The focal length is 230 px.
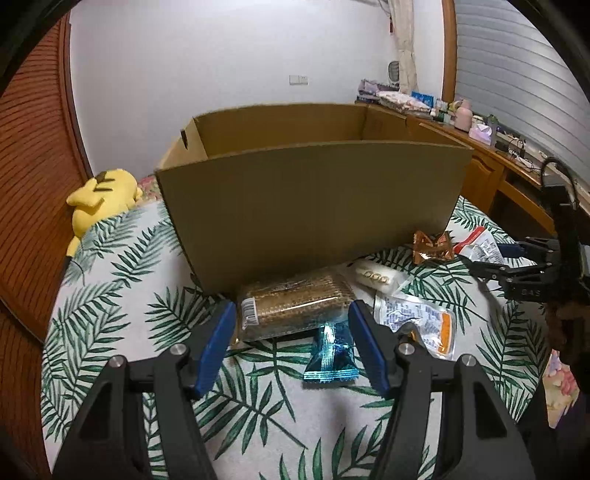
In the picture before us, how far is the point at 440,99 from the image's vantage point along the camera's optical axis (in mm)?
1299

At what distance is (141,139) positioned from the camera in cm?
141.5

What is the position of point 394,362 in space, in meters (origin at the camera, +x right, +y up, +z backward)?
(0.036, -0.042, -0.068)

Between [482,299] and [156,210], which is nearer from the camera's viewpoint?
[482,299]

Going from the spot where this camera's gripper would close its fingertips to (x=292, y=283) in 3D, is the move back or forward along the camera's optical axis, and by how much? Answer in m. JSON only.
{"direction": "forward", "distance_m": 0.046}

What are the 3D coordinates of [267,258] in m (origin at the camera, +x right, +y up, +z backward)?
(-0.021, -0.011, -0.184)

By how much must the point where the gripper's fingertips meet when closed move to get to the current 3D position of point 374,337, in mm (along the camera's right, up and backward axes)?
(33, -3, 48)

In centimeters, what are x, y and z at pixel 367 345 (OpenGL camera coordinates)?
(3.1, -4.1, -8.4)

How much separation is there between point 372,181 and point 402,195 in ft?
0.146

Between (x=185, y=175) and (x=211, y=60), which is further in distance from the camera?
(x=211, y=60)

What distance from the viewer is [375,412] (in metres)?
0.116

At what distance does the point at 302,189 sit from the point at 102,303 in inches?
9.32

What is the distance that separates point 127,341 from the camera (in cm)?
15.0

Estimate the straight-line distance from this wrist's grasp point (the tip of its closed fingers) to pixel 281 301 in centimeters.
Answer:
3.0

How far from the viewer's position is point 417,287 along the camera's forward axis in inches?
7.78

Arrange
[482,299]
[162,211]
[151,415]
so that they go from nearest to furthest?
[151,415] → [482,299] → [162,211]

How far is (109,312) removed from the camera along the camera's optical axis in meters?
0.168

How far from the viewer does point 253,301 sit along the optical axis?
0.519ft

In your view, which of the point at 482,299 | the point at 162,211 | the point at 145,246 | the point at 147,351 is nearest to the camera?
the point at 147,351

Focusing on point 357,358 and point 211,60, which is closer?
point 357,358

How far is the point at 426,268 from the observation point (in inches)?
8.45

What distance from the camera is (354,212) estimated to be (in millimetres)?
181

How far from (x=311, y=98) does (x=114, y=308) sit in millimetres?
2122

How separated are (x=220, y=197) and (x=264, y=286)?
0.077 meters

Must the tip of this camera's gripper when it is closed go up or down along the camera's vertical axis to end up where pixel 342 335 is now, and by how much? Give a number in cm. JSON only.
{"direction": "down", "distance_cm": 3.0}

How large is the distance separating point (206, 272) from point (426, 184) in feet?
0.707

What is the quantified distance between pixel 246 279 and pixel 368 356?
0.135 m
